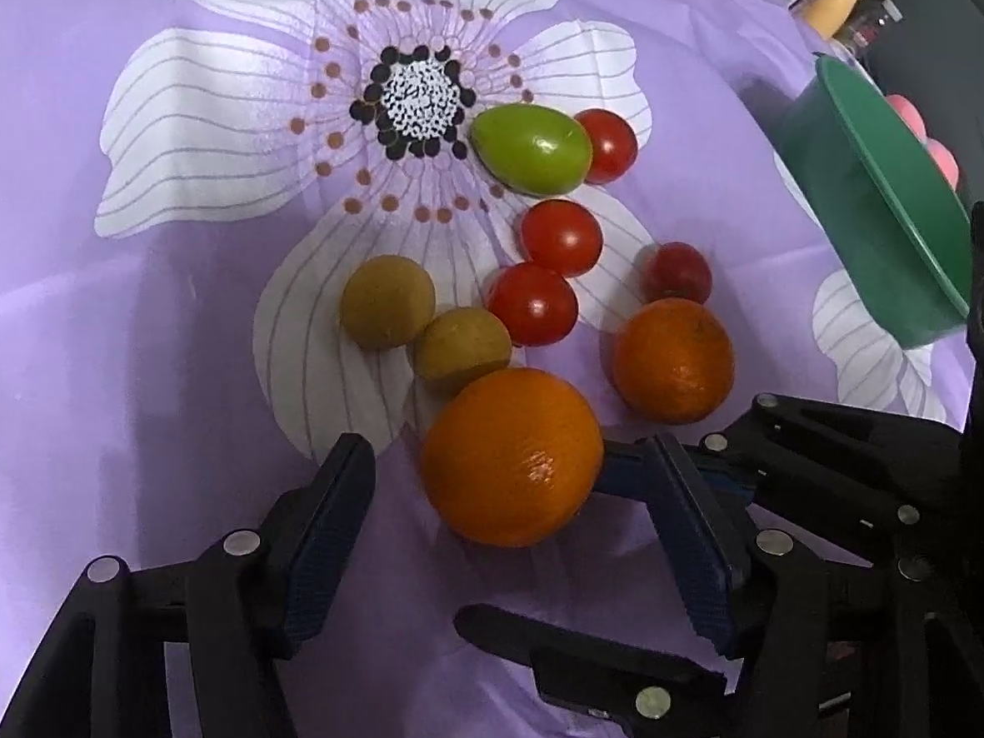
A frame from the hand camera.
What does the glossy green oval fruit @ 535,148 measure across? In cm, please. Answer: 4.3 centimetres
Distance between the purple flowered cloth @ 155,88 and the green plastic bowl @ 891,216 please
In cm, please. Answer: 30.0 centimetres
Who's closer to the camera, the glossy green oval fruit @ 535,148 or the purple flowered cloth @ 155,88? Answer: the purple flowered cloth
what depth is the green plastic bowl @ 891,216 at
In cm, please. Answer: 19.5 centimetres
